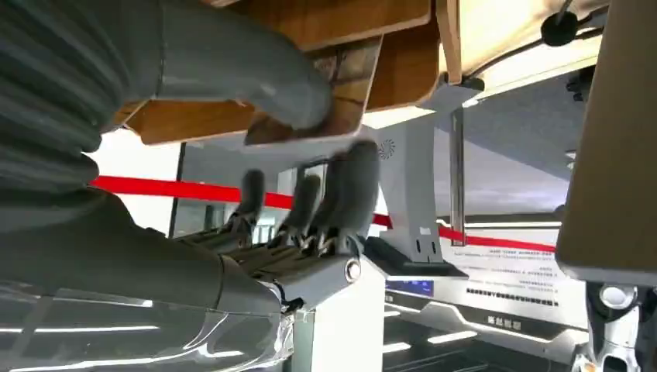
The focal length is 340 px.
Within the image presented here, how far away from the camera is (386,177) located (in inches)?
57.27

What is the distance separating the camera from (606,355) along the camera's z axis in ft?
4.38

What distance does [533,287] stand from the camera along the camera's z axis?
687.4 cm
